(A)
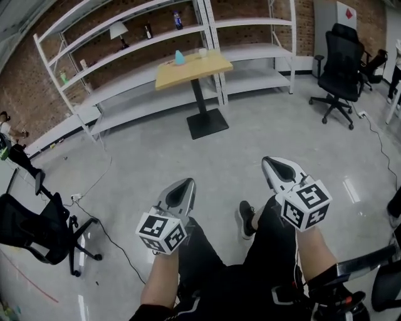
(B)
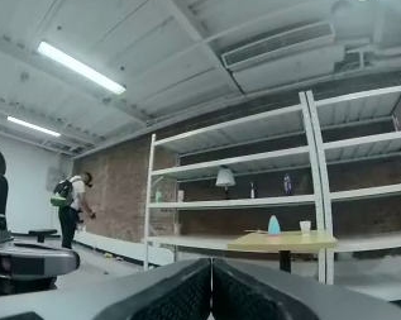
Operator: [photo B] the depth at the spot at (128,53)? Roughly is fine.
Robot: Close to 2.3 m.
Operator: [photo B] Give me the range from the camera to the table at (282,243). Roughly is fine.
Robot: Somewhere near 0.9 m.
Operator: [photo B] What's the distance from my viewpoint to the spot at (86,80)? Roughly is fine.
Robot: 2.7 m, roughly.
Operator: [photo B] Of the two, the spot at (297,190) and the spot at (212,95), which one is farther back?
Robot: The spot at (212,95) is deeper.
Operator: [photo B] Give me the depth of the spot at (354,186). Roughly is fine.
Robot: It's 1.7 m away.
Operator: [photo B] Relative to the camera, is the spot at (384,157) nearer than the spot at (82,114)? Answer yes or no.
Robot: Yes
